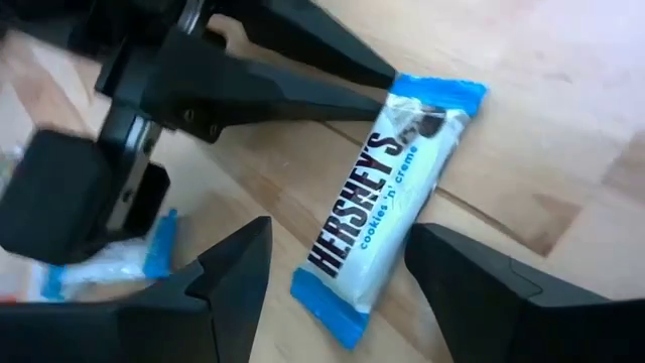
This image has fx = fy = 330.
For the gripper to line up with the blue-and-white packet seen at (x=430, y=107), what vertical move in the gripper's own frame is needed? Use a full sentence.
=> On the wrist cam picture, the blue-and-white packet seen at (x=430, y=107) is away from where the fingers aim, vertically, by 1.6 inches up.
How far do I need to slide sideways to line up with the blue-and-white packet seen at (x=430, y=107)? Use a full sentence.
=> The TCP must translate sideways to align with the blue-and-white packet seen at (x=430, y=107), by 0.9 inches to the right.
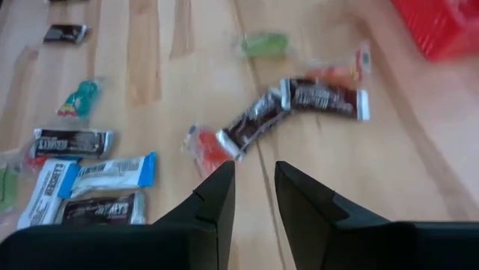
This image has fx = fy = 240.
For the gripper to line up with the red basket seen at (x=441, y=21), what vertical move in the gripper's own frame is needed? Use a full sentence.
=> On the wrist cam picture, the red basket seen at (x=441, y=21) is away from where the fingers aim, vertically, by 2.8 inches up.
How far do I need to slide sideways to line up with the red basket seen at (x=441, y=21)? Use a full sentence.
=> The TCP must translate sideways to align with the red basket seen at (x=441, y=21), by 5.4 inches to the right.
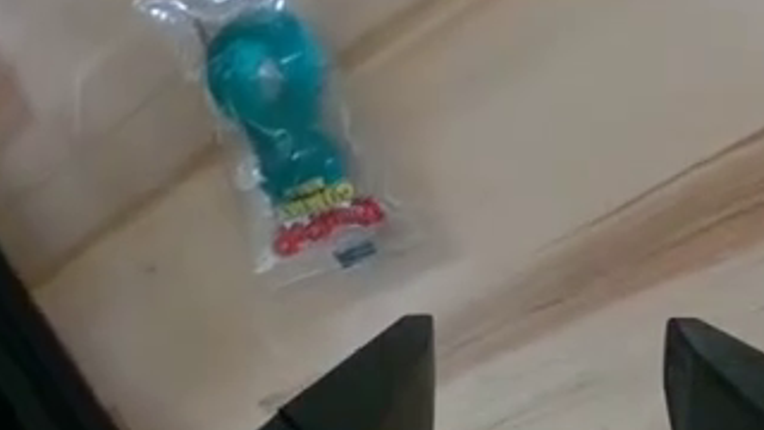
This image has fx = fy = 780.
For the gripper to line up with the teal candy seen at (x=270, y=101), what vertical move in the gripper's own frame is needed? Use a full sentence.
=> On the wrist cam picture, the teal candy seen at (x=270, y=101) is away from where the fingers aim, vertically, by 0.9 inches up.
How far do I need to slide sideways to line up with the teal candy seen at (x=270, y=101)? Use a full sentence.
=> The TCP must translate sideways to align with the teal candy seen at (x=270, y=101), by 2.1 inches to the left.
